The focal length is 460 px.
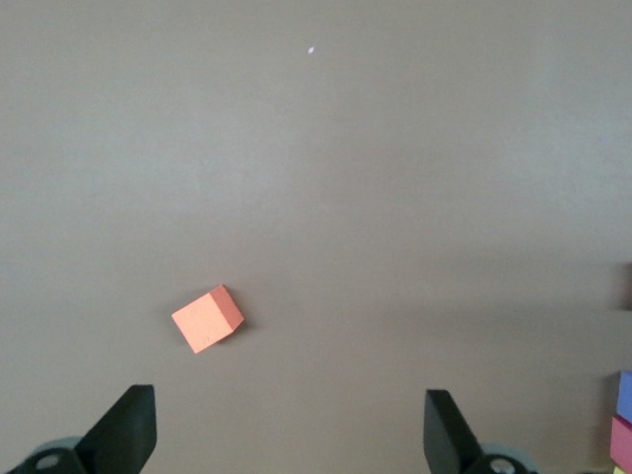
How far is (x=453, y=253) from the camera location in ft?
2.05

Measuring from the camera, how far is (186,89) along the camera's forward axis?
0.63 m

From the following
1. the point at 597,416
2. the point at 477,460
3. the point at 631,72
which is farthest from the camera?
the point at 597,416

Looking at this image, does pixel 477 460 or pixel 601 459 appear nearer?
pixel 477 460

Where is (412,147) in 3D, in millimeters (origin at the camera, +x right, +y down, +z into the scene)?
(130, -121, 616)

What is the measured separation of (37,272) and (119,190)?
17.5 cm

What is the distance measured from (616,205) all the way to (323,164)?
0.40 metres

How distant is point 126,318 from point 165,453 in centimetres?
21.0

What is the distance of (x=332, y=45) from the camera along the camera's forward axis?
2.007 feet

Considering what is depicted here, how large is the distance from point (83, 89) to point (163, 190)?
0.18 meters

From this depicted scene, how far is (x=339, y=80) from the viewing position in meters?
0.61

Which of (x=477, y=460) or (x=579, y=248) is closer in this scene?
(x=477, y=460)

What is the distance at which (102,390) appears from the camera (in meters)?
0.67

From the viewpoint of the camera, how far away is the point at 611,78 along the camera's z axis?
1.946ft

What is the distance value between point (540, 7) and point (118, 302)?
702 millimetres

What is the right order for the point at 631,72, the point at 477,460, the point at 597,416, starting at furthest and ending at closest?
the point at 597,416 > the point at 631,72 > the point at 477,460

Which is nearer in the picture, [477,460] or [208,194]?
[477,460]

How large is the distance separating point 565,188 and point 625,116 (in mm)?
120

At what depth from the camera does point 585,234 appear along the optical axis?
612mm

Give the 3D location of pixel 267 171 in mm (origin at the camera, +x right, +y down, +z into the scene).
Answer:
(-66, -89, 631)

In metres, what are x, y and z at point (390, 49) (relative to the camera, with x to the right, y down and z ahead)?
(0.099, -0.250, 0.607)

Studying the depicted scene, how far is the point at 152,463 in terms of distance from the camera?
678mm

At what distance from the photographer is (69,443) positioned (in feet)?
0.40
